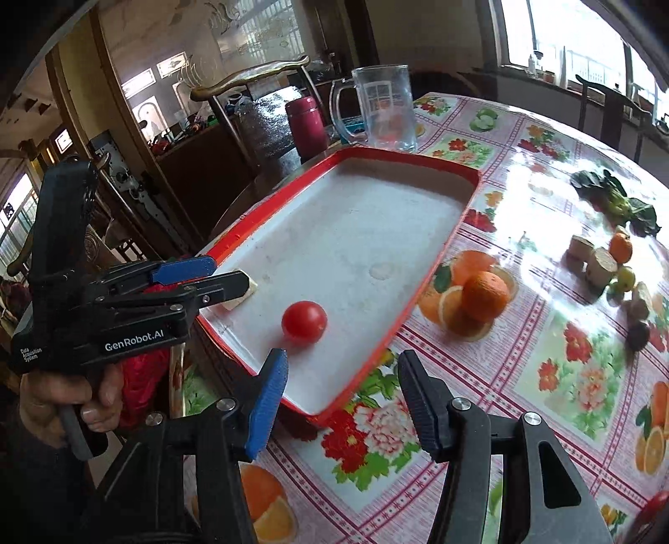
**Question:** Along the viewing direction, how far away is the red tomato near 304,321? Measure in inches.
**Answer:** 6.9

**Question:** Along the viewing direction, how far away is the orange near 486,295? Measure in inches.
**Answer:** 6.1

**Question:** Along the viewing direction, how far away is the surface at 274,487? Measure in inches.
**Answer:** 5.0

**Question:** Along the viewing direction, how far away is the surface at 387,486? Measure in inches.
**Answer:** 4.6

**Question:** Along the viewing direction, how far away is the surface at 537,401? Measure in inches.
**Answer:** 4.8

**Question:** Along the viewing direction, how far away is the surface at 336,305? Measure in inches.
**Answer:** 8.1

